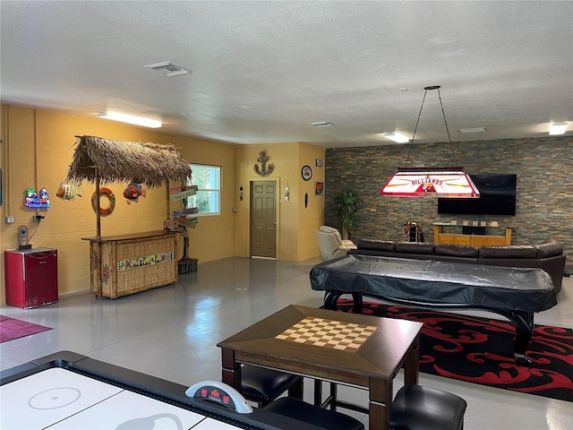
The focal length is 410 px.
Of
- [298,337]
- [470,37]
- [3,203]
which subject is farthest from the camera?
[3,203]

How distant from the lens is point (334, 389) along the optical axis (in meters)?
2.82

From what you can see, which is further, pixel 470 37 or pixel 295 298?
pixel 295 298

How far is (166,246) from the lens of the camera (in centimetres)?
725

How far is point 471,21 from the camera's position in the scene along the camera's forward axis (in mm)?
2877

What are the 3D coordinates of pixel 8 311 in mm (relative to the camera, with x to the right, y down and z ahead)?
(-3753, 1299, 5562)

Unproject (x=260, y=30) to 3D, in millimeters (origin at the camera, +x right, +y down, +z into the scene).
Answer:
(-188, -1364, 3039)

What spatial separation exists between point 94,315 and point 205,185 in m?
4.81

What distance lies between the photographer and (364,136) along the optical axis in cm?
884

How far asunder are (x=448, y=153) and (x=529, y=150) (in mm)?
1690

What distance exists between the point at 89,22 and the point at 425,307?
12.8 feet

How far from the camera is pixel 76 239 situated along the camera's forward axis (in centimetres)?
673

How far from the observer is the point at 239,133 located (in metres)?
8.37

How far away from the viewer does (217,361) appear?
393cm

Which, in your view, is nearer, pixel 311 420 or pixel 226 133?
pixel 311 420

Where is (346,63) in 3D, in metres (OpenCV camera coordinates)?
(0.55, -1.40, 3.81)

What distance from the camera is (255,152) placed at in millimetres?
10297

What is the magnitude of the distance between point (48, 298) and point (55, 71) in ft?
11.0

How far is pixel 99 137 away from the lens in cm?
676

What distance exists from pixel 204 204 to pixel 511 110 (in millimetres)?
6516

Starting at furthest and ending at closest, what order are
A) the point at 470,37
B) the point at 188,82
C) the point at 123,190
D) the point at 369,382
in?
the point at 123,190 → the point at 188,82 → the point at 470,37 → the point at 369,382

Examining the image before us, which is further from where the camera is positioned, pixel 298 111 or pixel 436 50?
pixel 298 111

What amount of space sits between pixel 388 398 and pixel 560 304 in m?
5.58
